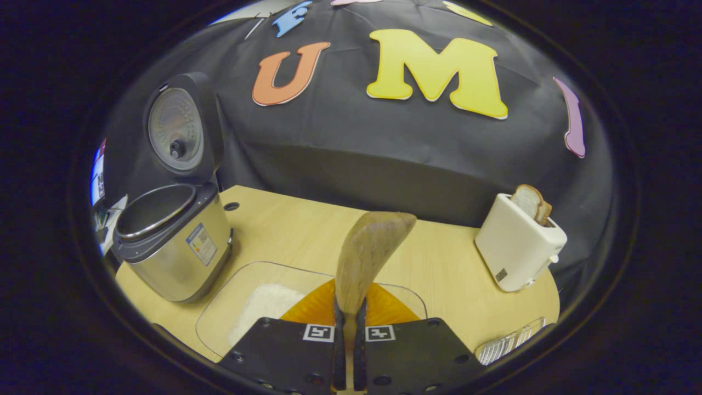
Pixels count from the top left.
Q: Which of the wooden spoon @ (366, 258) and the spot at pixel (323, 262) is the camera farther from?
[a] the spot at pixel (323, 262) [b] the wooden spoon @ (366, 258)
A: a
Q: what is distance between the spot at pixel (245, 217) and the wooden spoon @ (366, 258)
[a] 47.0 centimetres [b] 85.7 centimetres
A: a
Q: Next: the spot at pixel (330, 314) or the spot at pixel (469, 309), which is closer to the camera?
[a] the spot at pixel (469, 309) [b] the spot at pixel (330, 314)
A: b
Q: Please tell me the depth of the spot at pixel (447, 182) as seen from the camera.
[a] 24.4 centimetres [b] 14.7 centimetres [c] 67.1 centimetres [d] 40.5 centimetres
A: d
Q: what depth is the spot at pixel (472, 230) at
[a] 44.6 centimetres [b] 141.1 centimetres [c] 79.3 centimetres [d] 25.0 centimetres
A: a
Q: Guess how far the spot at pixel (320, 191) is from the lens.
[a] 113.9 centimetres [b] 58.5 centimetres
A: b
